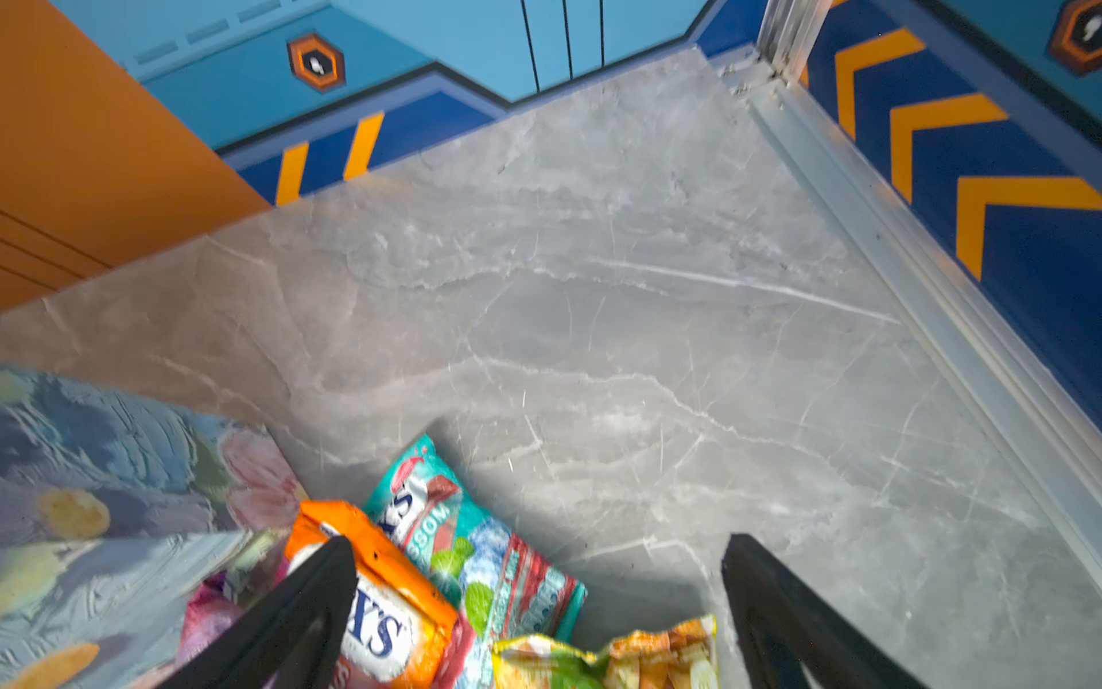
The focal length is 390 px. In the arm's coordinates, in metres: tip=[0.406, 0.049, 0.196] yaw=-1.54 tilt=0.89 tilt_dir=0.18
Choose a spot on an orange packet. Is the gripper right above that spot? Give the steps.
Orange packet: pixel (403, 618)
Where the gripper would land: (590, 534)
Offset right in the picture: about -0.106 m
Offset up in the picture: about -0.042 m
Picture right, in the arm's axes = (cos(yaw), sin(yaw)) = (cos(-1.54), sin(-1.54)) = (0.031, -1.000)
Picture up, in the arm's axes = (-sin(yaw), cos(yaw)) = (1.000, 0.031)
Move = offset right * picture right + offset up * picture up = -0.106 * (0.031, -1.000) + (-0.042) * (1.000, 0.031) = (-0.045, 0.105) m
Target = tip + move = (0.406, 0.049) + (-0.045, 0.105) = (0.361, 0.154) m
Length of the move = sqrt((-0.045)^2 + 0.105^2) = 0.114 m
Lined up (within 0.02 m)? 0.114 >= 0.02, so no
